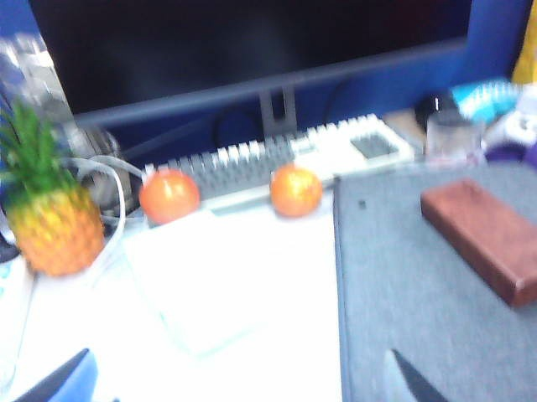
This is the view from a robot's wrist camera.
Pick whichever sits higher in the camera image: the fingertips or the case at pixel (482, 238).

The case at pixel (482, 238).

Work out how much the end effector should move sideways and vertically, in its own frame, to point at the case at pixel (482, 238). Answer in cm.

21 centimeters to the right / 13 centimeters down.

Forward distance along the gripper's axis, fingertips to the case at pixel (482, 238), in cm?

24 centimeters.

